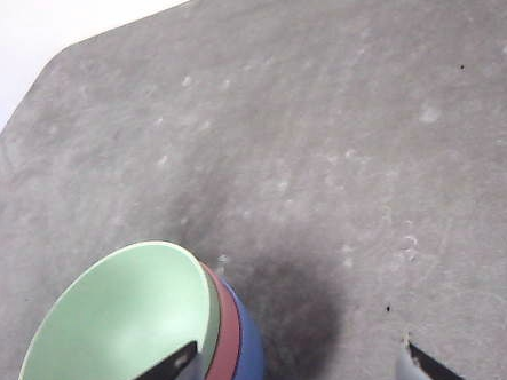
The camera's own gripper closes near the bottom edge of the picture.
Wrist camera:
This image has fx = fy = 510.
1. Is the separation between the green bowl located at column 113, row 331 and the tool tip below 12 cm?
No
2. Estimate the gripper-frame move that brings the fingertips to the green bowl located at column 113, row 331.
13.7 cm left; 11.8 cm down; 23.0 cm forward
